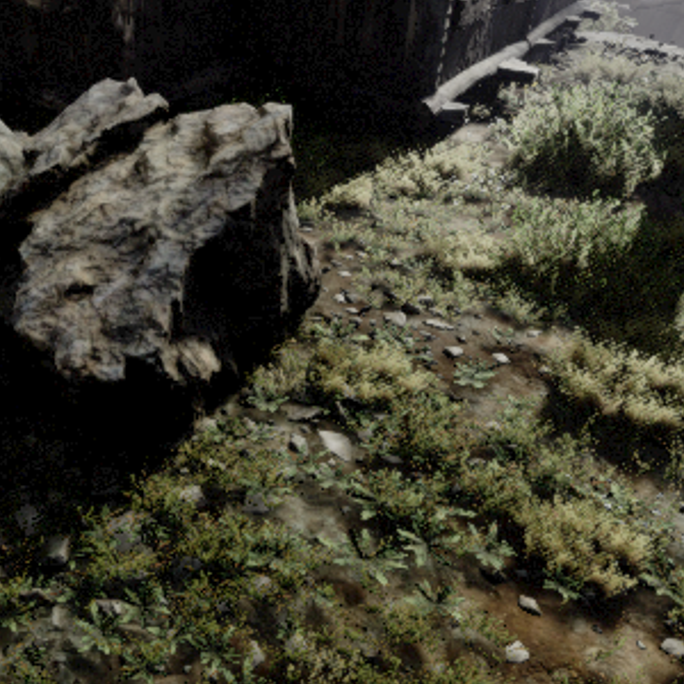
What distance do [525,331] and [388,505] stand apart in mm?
2467

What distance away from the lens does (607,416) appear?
4988 millimetres

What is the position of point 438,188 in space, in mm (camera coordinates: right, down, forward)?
(975, -1568, 8492)

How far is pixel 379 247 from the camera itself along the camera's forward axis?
6.83 m

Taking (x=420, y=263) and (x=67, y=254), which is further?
(x=420, y=263)

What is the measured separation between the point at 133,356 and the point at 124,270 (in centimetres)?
64

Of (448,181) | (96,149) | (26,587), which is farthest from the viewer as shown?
(448,181)

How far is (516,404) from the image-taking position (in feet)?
16.3

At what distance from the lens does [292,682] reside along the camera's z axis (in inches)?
115

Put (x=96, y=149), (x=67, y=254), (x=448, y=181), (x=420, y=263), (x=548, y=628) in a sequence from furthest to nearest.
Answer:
1. (x=448, y=181)
2. (x=420, y=263)
3. (x=96, y=149)
4. (x=67, y=254)
5. (x=548, y=628)

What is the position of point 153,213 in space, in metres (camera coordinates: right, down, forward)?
(-1.08, -0.71, 4.23)

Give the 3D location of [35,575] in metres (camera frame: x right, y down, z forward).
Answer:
(-1.43, 1.08, 3.13)

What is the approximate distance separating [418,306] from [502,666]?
323cm

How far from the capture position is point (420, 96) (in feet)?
29.8

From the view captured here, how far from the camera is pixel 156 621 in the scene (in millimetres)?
3075

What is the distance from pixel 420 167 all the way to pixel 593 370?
4.11 metres

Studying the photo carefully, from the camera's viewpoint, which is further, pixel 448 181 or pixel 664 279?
pixel 448 181

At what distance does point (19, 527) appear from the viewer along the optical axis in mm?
3370

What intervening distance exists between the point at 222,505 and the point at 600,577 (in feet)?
6.40

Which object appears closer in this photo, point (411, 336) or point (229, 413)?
point (229, 413)

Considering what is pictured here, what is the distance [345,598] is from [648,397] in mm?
2608

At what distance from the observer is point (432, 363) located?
5.35 meters

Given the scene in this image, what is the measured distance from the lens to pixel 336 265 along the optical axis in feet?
21.3
